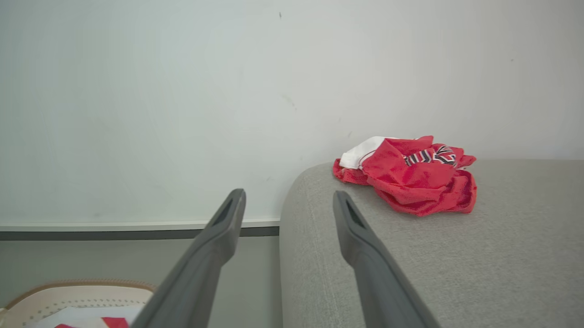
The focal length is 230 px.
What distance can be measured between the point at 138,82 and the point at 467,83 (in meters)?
0.750

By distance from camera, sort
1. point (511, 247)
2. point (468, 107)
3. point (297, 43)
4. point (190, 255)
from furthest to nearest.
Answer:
point (468, 107), point (297, 43), point (511, 247), point (190, 255)

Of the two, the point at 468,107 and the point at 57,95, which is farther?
the point at 468,107

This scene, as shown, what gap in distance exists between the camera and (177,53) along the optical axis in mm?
442

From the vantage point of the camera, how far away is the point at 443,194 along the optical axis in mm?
272

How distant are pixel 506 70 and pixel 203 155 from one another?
766mm

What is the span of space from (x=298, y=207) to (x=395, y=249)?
171 millimetres

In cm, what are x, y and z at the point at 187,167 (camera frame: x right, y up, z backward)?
(-27.1, 3.9, -57.8)

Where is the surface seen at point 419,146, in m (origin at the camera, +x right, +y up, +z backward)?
(0.193, 0.054, -0.328)

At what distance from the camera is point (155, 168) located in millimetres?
572

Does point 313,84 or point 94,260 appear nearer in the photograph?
point 313,84

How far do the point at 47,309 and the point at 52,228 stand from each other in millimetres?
346

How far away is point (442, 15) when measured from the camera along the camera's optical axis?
43.6cm

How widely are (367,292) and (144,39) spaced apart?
56.9 cm

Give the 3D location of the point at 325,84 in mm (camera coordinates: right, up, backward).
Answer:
(79, 221, -496)

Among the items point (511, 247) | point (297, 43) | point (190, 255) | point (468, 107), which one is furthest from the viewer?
point (468, 107)

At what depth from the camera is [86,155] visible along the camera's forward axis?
53.7 centimetres

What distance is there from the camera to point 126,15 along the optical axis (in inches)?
15.78

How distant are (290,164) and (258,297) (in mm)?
352

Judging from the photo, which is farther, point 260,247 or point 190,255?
point 260,247

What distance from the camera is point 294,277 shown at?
0.984 ft

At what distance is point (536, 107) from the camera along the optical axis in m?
0.553

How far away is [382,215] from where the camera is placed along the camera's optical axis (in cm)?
29.4
